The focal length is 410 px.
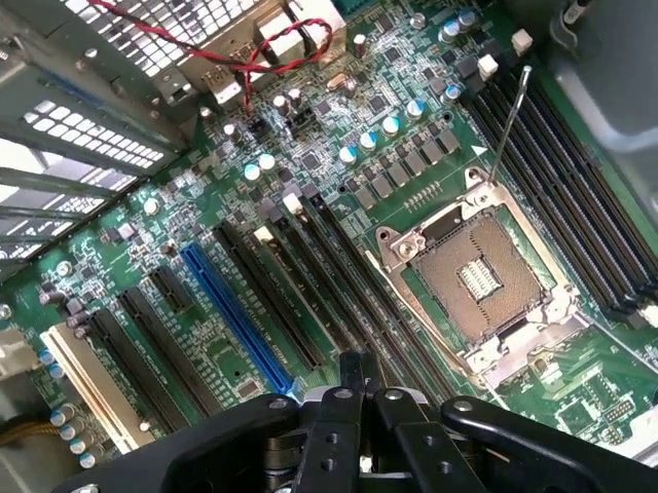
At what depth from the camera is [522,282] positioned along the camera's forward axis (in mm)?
210

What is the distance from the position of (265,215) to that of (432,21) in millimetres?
134

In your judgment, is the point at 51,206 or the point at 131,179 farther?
the point at 131,179

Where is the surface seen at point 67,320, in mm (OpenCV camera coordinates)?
(-134, 36, 206)

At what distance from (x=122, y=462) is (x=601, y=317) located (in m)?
0.228

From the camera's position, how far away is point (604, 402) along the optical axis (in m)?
0.213

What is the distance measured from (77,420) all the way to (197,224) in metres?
0.125

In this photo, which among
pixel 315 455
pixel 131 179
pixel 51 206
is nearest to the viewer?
pixel 315 455

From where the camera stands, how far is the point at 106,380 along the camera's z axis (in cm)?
21.2

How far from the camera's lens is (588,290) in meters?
0.211

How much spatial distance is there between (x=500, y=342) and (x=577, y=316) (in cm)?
3.9

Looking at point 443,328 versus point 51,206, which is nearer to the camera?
point 51,206

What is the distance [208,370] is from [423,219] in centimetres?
14.0

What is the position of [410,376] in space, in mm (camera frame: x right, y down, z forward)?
(43, 65, 211)

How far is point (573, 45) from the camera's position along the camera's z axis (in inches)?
7.47

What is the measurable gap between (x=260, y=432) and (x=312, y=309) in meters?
0.118

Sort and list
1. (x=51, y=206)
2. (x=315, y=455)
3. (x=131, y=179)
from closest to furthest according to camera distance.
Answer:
(x=315, y=455)
(x=51, y=206)
(x=131, y=179)

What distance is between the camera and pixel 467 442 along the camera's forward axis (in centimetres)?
9.9

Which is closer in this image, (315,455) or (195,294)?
(315,455)

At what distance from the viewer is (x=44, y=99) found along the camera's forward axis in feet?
0.386

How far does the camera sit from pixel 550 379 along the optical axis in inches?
8.40

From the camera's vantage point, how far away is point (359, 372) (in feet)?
0.447

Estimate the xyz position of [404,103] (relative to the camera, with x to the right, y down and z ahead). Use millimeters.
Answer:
(40, -77, 211)
